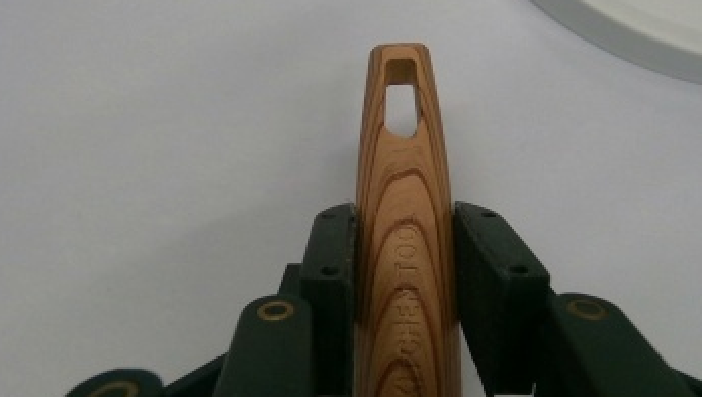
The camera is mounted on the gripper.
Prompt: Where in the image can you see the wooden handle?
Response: (405, 246)

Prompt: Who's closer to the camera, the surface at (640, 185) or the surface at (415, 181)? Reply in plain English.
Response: I'd say the surface at (415, 181).

